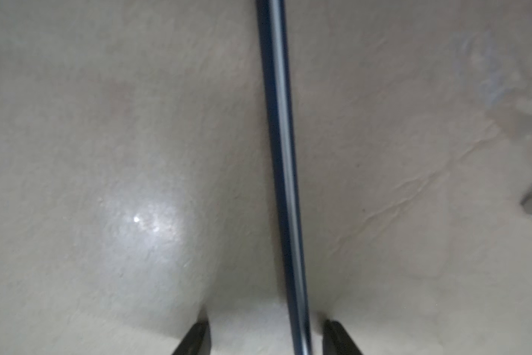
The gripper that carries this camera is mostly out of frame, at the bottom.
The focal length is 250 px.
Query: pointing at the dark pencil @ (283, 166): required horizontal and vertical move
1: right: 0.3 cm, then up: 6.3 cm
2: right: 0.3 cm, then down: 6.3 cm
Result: 1: right: 0.3 cm, then up: 6.3 cm
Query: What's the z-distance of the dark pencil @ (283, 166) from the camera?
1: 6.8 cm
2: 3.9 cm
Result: 1: 6.8 cm
